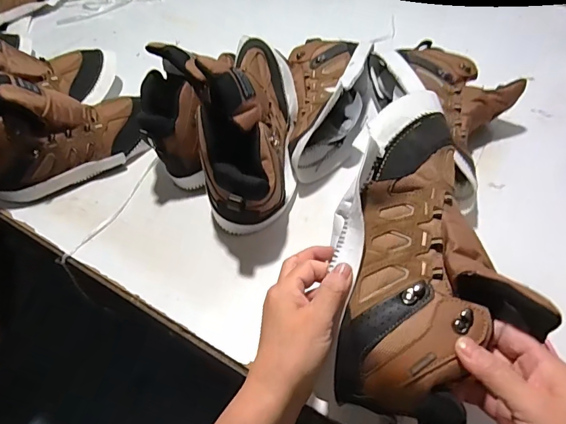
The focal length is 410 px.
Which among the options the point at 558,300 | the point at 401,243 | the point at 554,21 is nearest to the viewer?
the point at 401,243

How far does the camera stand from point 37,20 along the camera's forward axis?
945mm

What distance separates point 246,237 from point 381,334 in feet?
0.828

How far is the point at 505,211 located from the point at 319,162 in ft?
0.868

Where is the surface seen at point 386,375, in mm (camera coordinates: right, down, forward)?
(74, 118, 302)

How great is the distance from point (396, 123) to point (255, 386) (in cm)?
25.4

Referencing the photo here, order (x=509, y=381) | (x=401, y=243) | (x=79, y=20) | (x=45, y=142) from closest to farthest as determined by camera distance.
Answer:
1. (x=509, y=381)
2. (x=401, y=243)
3. (x=45, y=142)
4. (x=79, y=20)

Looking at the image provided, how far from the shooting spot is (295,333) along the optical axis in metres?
0.293

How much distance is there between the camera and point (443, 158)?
15.20 inches

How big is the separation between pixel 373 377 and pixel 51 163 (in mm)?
494

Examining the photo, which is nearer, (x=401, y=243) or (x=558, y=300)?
(x=401, y=243)

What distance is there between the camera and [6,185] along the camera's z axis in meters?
0.553

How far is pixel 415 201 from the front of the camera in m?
0.359

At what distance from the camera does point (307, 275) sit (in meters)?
0.338

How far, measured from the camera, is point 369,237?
0.348m

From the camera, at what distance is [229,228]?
52.5cm

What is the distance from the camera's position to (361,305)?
1.056ft

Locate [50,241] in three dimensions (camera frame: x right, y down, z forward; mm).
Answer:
(-308, 39, 530)

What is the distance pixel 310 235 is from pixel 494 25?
0.728 meters

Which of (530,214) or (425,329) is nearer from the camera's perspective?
(425,329)

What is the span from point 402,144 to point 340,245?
0.108 metres

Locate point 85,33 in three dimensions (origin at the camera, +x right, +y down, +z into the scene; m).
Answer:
(-0.460, -0.416, 0.933)

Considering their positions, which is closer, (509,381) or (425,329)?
(509,381)
